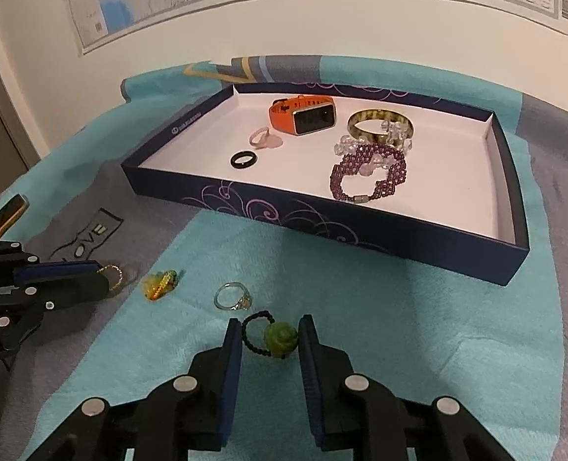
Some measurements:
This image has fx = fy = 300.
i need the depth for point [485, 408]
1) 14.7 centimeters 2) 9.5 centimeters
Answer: 2) 9.5 centimeters
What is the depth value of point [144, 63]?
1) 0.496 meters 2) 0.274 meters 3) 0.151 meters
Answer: 1) 0.496 meters
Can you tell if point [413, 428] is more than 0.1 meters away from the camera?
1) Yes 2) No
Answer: 2) No
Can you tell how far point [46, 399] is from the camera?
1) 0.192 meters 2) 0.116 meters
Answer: 2) 0.116 meters
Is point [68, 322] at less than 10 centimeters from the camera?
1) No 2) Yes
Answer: 1) No
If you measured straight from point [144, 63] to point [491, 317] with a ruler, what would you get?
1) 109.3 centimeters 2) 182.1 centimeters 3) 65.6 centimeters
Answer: 3) 65.6 centimeters
